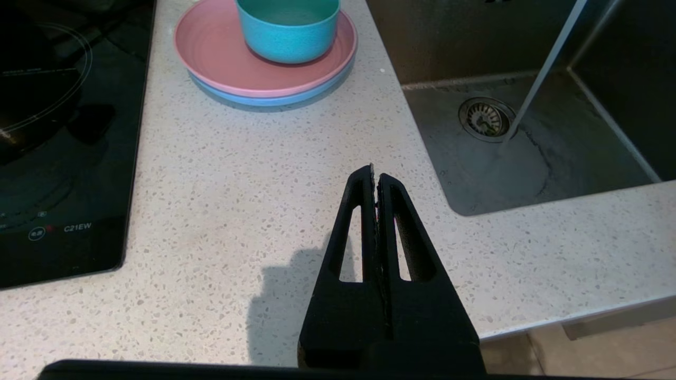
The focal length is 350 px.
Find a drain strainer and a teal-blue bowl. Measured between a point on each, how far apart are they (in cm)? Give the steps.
Drain strainer: pixel (487, 115), depth ≈ 65.3 cm
Teal-blue bowl: pixel (285, 40), depth ≈ 33.4 cm
Offset in the image plane ≈ 33.0 cm
Depth offset = 65.3 − 33.4 = 31.9 cm
Distance = √(offset in the image plane² + depth offset²) = √(33.0² + 31.9²) = 45.9 cm
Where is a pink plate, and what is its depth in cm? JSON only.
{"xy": [217, 56], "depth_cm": 36.0}
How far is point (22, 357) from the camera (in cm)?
21.6
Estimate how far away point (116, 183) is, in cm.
28.1
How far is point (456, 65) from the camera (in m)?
0.667
